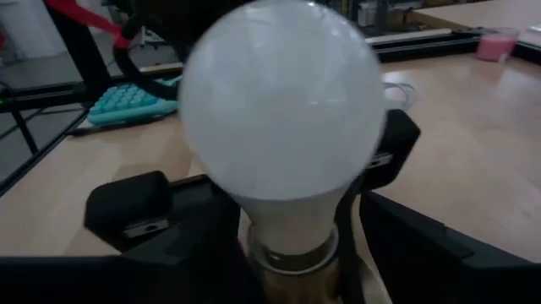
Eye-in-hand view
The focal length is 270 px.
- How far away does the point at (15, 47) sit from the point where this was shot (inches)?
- ~139.4 in
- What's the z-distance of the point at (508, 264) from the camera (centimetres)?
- ~5.3 cm
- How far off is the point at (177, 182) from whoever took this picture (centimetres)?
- ~15.4 cm
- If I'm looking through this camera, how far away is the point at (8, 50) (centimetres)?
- ~353.6 cm
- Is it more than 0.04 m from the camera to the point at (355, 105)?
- Yes
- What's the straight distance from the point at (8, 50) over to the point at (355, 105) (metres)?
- ~5.082 m
